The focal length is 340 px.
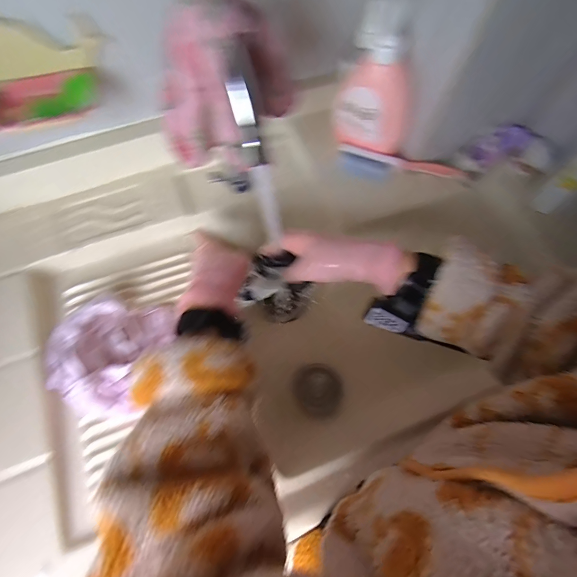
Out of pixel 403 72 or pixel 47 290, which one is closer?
pixel 403 72

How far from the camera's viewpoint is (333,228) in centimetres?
53.6

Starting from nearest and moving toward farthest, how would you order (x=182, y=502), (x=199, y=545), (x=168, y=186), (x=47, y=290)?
(x=199, y=545), (x=182, y=502), (x=47, y=290), (x=168, y=186)

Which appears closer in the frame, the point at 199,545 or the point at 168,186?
the point at 199,545

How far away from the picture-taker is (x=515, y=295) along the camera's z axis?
12.12 inches

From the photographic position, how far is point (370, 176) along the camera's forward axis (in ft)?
1.72

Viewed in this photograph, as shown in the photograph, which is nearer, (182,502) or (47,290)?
(182,502)

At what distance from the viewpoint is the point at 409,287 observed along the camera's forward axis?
0.35 metres

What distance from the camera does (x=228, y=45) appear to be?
0.847ft

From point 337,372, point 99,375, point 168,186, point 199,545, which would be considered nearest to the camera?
point 199,545

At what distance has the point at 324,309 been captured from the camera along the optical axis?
0.68 metres

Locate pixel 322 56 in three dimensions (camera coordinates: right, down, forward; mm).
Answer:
(52, -358, 528)

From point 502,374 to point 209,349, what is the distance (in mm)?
281

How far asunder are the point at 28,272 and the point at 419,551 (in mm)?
561

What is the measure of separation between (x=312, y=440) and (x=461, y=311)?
323mm

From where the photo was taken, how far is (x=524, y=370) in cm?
30.6

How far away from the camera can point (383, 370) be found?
22.39 inches

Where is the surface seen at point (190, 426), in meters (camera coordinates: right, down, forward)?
(-0.073, 0.103, 0.255)

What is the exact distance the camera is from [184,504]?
21.8 cm

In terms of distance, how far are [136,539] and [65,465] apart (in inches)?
11.03

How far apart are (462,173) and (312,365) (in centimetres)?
40.7

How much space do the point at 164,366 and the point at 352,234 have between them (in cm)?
36.3

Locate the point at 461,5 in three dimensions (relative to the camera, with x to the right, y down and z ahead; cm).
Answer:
(19.2, -31.5, 38.0)
